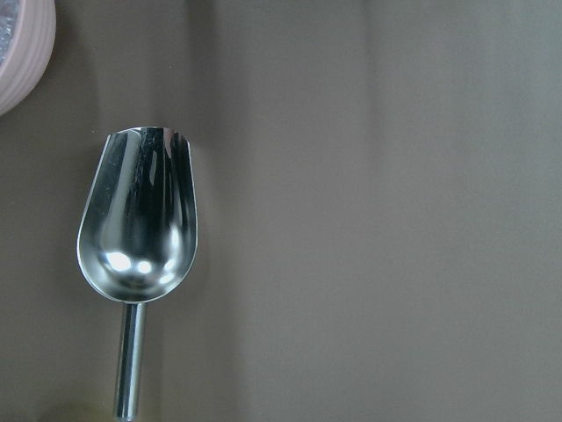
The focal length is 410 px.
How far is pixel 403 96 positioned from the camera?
35.5 centimetres

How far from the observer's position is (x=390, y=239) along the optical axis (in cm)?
36.5

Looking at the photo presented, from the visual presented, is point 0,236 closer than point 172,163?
No

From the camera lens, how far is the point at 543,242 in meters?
0.36

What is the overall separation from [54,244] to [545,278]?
0.45 m

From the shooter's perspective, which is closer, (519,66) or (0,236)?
(519,66)

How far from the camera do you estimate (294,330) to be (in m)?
0.37

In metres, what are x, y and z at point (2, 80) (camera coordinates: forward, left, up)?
(0.271, 0.188, 0.087)

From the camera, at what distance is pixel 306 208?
1.198 feet

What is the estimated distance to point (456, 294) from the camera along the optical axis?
368 millimetres

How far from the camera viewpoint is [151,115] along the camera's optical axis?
36.1cm

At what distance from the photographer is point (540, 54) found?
13.76 inches

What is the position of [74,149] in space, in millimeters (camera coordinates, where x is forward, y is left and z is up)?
(365, 187, 55)

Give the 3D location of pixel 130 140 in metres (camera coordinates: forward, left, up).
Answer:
(0.346, 0.129, 0.059)

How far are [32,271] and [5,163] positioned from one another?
102mm

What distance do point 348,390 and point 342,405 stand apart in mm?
15

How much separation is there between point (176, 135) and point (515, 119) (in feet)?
0.97

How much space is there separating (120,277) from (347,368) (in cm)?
21.8

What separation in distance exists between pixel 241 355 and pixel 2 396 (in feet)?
0.77

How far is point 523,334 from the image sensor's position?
0.37 m

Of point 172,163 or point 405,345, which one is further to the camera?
point 405,345
